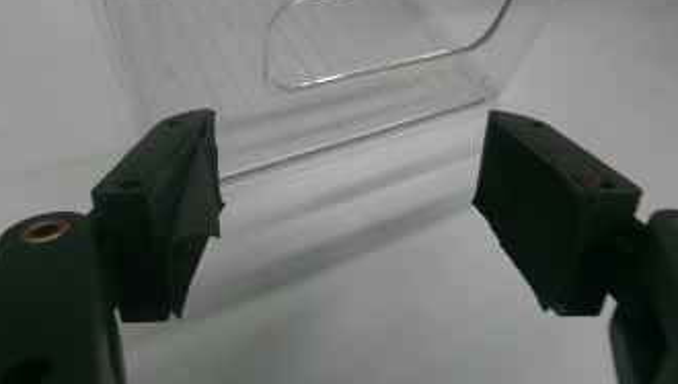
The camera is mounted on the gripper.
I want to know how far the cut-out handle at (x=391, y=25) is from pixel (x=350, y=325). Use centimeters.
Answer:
Around 15 centimeters, point to point.
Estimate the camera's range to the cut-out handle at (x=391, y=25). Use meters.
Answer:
The cut-out handle at (x=391, y=25) sits about 0.22 meters away.
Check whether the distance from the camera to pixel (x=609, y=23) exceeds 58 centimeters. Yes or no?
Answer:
No
